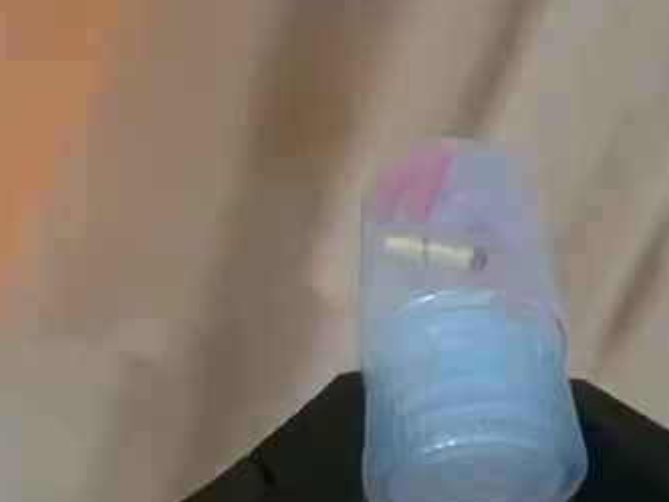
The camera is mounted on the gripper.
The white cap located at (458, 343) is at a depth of 93 millimeters.
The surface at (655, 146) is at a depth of 265 millimeters.
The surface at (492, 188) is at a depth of 119 millimeters.
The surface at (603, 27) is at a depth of 250 millimeters.
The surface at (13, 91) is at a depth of 242 millimeters.
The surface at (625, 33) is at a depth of 251 millimeters.
